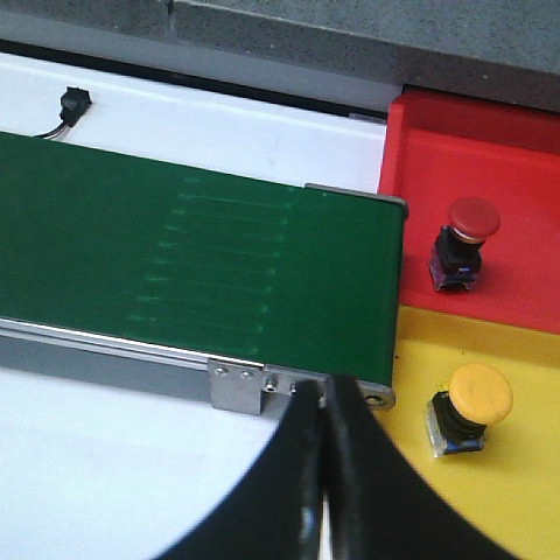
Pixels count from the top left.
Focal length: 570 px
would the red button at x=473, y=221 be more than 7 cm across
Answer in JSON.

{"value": false}

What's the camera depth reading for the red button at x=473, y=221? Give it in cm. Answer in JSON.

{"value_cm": 41.0}

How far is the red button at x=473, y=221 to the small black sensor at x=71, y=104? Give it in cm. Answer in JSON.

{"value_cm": 38.5}

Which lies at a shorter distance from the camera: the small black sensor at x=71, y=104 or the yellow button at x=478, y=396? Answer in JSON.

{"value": "yellow button"}

